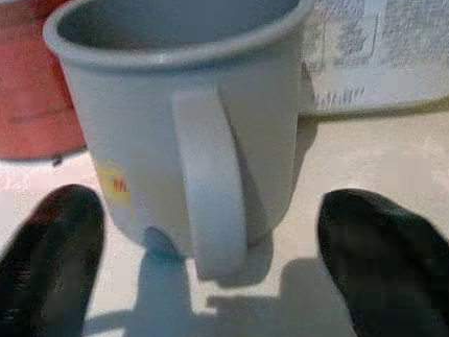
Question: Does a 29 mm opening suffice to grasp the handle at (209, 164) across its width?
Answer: yep

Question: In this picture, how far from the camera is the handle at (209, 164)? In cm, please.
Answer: 9.5 cm

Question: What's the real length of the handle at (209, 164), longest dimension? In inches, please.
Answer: 1.8 in

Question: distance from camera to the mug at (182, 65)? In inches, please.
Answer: 4.0 in

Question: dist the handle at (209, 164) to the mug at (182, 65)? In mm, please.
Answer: 25 mm

